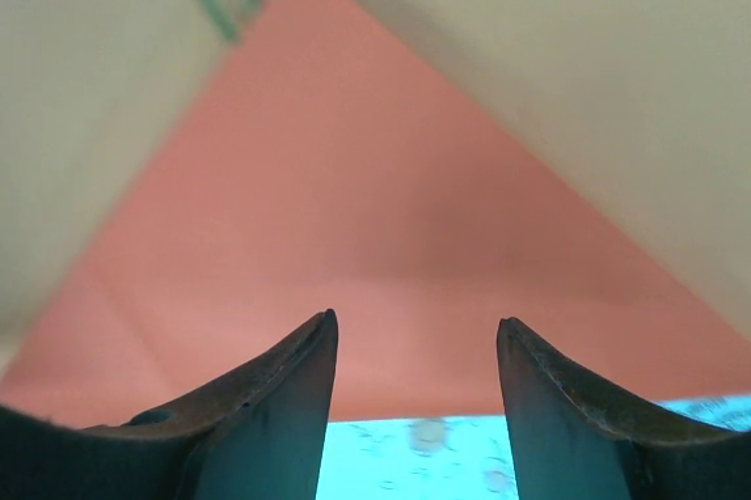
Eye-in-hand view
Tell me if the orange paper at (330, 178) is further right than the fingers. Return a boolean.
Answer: false
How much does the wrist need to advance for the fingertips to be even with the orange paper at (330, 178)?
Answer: Roughly 92 millimetres ahead of the tips.
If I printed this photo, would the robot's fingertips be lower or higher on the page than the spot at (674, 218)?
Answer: In the photo, the robot's fingertips appear lower than the spot at (674, 218).
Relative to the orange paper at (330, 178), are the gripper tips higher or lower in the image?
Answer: In the image, the gripper tips appear lower than the orange paper at (330, 178).
